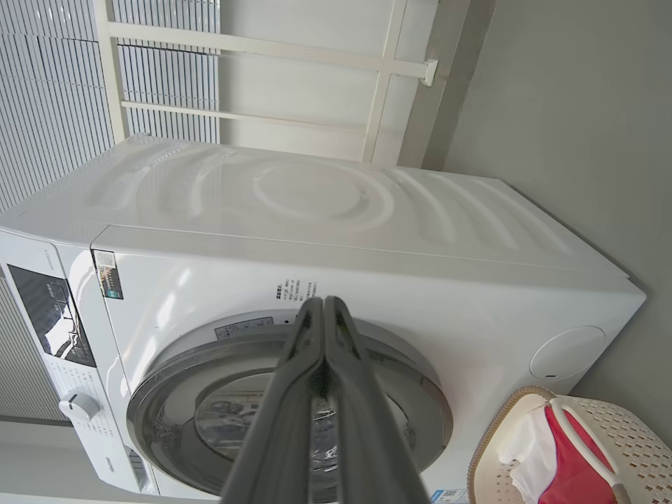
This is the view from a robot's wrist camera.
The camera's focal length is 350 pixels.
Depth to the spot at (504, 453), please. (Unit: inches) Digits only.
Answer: 22.0
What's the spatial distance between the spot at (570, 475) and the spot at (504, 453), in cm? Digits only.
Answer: 14.0
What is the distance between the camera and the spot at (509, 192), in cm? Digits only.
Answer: 78.7
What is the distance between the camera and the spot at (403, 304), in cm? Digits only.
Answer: 43.3
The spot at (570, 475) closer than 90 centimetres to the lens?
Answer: Yes
